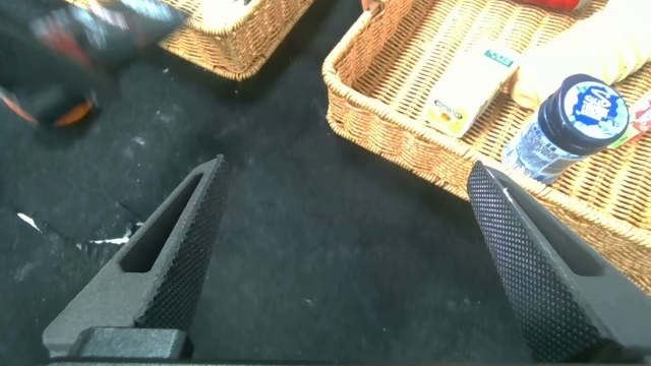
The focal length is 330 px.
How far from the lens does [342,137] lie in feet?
1.05

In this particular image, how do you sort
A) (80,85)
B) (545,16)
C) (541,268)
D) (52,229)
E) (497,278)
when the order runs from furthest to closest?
(545,16) → (52,229) → (497,278) → (80,85) → (541,268)

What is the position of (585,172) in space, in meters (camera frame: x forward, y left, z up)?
(0.286, -0.229, 0.012)

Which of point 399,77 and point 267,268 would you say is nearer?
point 267,268

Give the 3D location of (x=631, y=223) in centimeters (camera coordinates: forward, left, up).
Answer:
(26.6, -25.0, -3.0)

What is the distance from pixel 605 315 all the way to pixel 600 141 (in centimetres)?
19.4

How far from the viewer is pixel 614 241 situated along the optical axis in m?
0.22

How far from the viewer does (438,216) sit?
283mm

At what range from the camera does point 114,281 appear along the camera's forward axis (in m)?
0.08

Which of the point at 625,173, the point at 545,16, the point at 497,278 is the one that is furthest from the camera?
the point at 545,16

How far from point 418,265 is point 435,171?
8.1 centimetres

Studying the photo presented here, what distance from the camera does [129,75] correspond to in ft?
1.22

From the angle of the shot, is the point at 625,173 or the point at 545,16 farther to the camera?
the point at 545,16

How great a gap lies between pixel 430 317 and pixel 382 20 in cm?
26.9

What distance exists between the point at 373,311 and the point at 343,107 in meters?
0.17

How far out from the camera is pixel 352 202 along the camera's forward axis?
11.59 inches

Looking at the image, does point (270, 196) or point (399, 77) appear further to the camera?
point (399, 77)

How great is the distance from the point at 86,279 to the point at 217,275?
0.378 ft

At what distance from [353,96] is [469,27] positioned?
0.20 meters

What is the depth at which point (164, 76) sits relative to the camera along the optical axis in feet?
1.20

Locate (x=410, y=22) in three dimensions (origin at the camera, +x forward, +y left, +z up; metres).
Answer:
(0.363, -0.096, 0.181)

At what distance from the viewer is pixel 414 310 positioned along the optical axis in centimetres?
25.6

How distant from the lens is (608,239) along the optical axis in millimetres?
220
